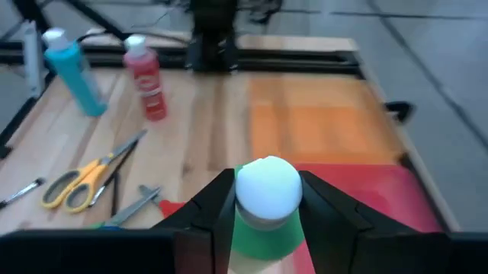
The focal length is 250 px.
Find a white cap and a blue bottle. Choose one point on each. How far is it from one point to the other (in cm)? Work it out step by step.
White cap: at (55, 38), depth: about 38.3 cm
Blue bottle: at (63, 54), depth: about 39.6 cm
Gap in the image plane: about 2.1 cm
Depth gap = 39.6 - 38.3 = 1.3 cm
Straight-line distance = sqrt(gap in the image plane^2 + depth gap^2) = sqrt(2.1^2 + 1.3^2) = 2.5 cm
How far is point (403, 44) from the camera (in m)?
2.65
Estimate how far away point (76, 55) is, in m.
0.41
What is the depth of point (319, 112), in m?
0.54
